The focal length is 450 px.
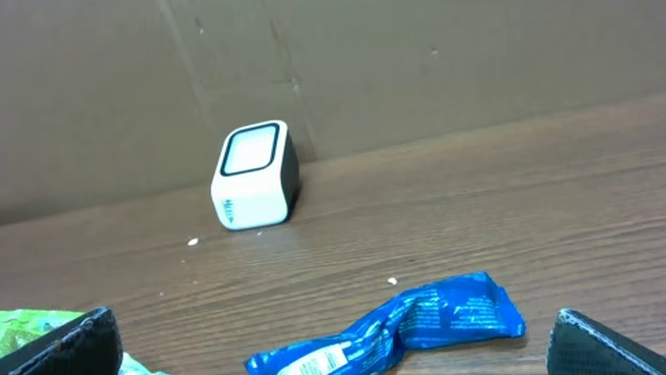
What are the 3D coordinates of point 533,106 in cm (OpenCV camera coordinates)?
(26.7, -10.8, 58.5)

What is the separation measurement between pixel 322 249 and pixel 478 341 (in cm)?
19.2

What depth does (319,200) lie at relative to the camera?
0.556 metres

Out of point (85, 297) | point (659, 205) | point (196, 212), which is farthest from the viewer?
point (196, 212)

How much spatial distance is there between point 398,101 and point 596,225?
30.8 centimetres

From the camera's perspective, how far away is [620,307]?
30.0 cm

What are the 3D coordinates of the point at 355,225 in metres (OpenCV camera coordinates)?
(0.024, 0.040, 0.482)

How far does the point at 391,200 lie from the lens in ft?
1.664

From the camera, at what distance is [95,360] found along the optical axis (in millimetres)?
87

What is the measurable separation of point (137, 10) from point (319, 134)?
30.3 centimetres

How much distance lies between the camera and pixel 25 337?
385mm

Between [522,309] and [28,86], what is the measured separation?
2.461 feet

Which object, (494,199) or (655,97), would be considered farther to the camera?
(655,97)

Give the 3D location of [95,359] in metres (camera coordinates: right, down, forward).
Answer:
(-0.046, 0.034, 0.087)

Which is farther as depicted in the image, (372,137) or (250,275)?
(372,137)

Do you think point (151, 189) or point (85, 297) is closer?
point (85, 297)

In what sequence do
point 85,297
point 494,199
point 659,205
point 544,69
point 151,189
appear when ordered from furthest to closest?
point 151,189, point 544,69, point 85,297, point 494,199, point 659,205

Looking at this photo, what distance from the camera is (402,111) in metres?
0.615

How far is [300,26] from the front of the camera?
0.577 metres

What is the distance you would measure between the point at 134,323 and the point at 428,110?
43.9 cm

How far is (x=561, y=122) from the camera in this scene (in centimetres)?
55.4

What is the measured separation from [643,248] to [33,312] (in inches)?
20.55

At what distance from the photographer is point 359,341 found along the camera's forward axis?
30.0 cm
